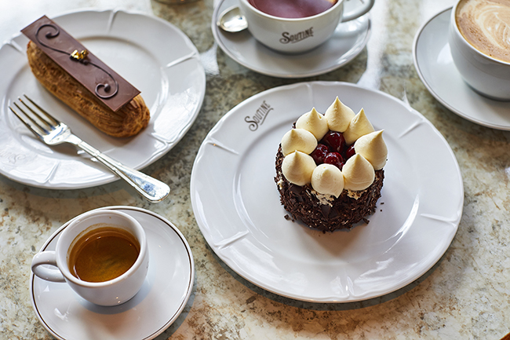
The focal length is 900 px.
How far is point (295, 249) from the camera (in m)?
0.724
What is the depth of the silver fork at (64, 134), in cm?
76.1
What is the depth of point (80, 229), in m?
0.662
